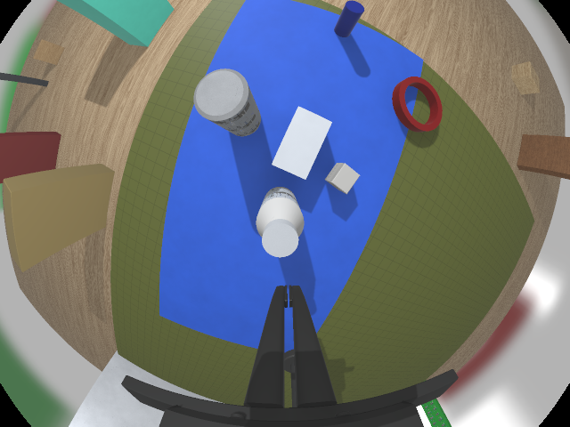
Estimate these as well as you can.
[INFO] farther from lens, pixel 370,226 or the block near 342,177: Pixel 370,226.
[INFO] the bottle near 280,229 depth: 16.4 cm.
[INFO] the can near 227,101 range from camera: 15.8 cm.
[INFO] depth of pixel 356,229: 33.3 cm.
